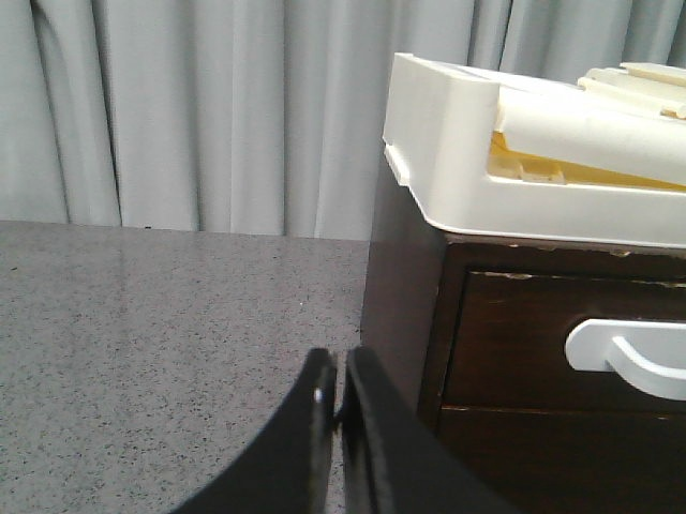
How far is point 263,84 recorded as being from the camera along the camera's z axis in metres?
0.684

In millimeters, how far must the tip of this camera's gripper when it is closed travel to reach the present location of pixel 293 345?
418

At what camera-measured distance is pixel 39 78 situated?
67.5 centimetres

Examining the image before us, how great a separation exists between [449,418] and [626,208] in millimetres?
140

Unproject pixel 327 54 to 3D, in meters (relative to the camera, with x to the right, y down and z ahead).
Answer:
(-0.021, -0.236, 0.688)

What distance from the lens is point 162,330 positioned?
52.9 cm

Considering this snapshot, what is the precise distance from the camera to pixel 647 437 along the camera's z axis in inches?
11.67

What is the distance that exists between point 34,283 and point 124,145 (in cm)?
21.5

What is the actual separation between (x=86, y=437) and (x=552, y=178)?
14.41 inches

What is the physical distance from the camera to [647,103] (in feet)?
1.020

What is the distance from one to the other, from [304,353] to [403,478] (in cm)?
45.5

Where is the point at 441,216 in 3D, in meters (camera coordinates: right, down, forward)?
(0.048, -0.009, 0.262)

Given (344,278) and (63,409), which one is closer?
(63,409)

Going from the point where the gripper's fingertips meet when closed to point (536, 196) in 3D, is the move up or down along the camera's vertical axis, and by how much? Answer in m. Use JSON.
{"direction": "up", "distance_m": 0.052}

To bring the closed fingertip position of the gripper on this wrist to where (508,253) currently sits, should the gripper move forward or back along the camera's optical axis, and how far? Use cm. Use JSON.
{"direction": "forward", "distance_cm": 13.8}

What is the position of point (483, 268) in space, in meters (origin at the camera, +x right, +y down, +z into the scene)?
(0.068, 0.016, 0.257)

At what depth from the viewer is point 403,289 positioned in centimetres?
34.1

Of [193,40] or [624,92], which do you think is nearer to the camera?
[624,92]

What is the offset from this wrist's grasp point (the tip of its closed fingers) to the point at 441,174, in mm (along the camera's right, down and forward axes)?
(48, -63, 142)

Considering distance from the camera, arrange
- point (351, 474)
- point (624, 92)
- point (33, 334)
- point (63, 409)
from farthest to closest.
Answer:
point (33, 334) → point (63, 409) → point (624, 92) → point (351, 474)

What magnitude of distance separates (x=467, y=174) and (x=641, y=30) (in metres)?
0.613

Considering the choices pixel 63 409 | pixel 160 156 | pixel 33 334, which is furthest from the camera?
pixel 160 156

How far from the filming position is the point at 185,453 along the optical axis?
387mm

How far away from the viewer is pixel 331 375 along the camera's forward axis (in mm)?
99

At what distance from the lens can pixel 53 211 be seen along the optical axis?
74.2cm

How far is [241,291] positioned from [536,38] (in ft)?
1.628

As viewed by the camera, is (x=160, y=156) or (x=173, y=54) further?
(x=160, y=156)
